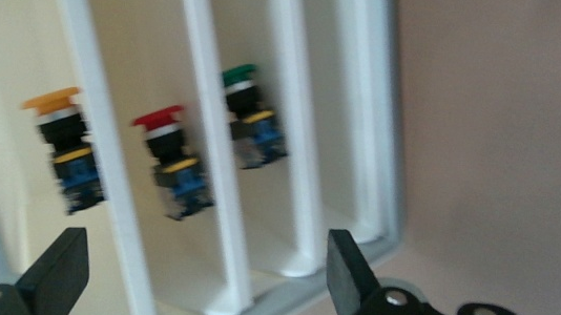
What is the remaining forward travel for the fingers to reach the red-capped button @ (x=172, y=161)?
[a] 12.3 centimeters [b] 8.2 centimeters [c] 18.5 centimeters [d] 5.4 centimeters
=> a
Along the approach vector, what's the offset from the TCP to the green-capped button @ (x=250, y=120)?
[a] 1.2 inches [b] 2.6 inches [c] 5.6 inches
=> c
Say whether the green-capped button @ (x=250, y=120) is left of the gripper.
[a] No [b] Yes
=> a
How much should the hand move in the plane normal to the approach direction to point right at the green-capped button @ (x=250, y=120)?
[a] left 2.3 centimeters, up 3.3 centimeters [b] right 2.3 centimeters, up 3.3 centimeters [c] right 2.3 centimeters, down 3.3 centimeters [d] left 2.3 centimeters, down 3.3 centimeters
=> b
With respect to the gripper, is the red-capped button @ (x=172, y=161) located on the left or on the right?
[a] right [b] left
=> b
